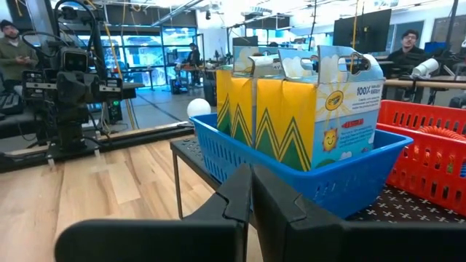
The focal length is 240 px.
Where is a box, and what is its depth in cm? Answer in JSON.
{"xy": [317, 109], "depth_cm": 12.7}
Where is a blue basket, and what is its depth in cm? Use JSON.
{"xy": [344, 185], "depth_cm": 13.7}
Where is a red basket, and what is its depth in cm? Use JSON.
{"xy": [427, 174], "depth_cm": 17.8}
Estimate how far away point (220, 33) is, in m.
4.96
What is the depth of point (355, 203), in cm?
15.9
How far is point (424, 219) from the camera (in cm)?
16.7
